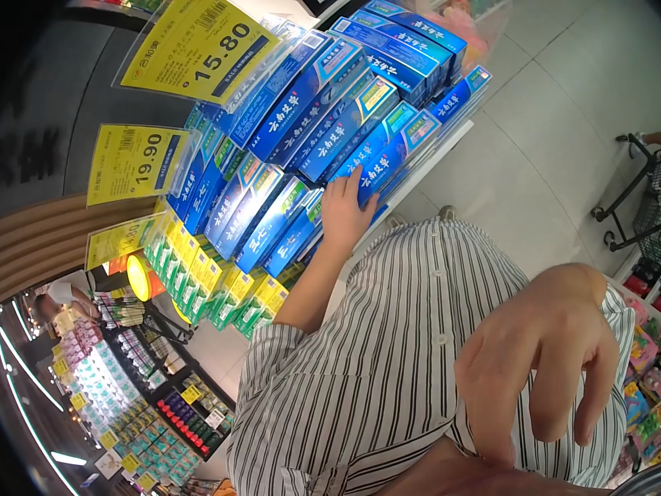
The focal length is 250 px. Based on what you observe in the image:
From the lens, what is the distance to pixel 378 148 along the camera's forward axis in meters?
0.439

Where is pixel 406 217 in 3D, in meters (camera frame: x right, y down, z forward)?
(0.411, -0.171, 1.338)

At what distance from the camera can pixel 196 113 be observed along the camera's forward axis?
409mm

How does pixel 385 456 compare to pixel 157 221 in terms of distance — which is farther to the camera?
pixel 157 221

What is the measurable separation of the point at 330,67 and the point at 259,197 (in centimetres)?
24.7

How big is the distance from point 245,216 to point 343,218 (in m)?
0.183

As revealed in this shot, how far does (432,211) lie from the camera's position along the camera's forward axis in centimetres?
126.6

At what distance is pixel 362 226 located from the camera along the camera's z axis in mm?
421

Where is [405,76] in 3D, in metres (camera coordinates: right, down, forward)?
(0.116, -0.291, 0.340)

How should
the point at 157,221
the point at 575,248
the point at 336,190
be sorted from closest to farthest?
the point at 336,190, the point at 157,221, the point at 575,248

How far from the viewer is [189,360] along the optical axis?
235.5cm

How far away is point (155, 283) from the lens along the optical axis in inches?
23.53

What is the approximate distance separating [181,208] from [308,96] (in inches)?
13.94

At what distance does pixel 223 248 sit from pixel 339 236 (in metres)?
0.244

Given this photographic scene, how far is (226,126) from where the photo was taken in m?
0.360

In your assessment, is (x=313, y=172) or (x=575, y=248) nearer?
(x=313, y=172)

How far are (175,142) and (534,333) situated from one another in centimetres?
54.9

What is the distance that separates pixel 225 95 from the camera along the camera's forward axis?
32.7 cm

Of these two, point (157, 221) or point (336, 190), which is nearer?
point (336, 190)

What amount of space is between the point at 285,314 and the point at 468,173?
1150 mm

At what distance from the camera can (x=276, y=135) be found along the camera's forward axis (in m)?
0.331

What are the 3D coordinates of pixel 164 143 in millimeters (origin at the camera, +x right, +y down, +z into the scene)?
(-313, -193, 366)

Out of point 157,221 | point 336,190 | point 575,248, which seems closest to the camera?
point 336,190
